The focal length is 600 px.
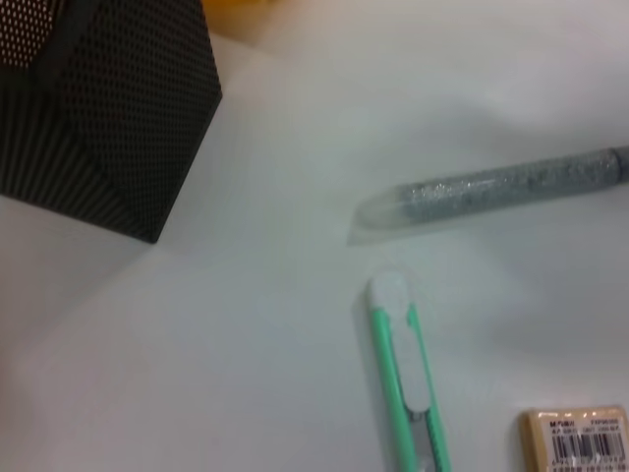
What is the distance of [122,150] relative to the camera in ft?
0.566

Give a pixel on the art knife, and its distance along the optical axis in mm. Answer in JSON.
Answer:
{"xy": [405, 374], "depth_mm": 207}

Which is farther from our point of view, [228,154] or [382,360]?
[228,154]

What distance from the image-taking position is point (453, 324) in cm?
21.4

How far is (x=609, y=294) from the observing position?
0.218 meters

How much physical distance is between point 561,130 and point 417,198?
7.2 cm

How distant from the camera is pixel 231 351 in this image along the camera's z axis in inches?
8.27

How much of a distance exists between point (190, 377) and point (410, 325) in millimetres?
79

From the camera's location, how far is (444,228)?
0.227m

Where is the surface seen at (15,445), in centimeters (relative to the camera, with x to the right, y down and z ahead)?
(-9.6, 6.9, 19.9)

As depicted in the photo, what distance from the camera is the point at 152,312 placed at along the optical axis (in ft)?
0.705

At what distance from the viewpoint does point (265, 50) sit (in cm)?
25.4

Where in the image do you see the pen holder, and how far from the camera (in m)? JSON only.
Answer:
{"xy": [99, 129], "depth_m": 0.156}

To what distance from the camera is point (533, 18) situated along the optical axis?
26.1cm

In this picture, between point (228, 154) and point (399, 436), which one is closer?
point (399, 436)

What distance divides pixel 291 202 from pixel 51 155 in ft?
0.298

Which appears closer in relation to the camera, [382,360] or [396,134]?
[382,360]

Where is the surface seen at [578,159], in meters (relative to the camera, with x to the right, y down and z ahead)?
(0.101, -0.029, 0.225)

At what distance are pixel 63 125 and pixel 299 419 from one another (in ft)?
0.392
